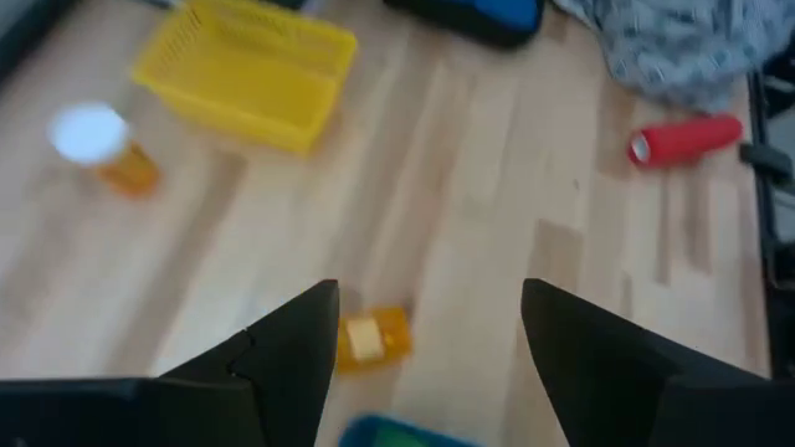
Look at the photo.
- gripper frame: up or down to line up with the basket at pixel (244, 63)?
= up
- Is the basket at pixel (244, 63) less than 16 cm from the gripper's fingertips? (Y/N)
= N
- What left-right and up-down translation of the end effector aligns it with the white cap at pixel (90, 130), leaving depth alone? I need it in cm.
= left 23.3, up 2.3
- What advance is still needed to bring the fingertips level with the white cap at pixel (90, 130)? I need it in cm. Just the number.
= 19.4
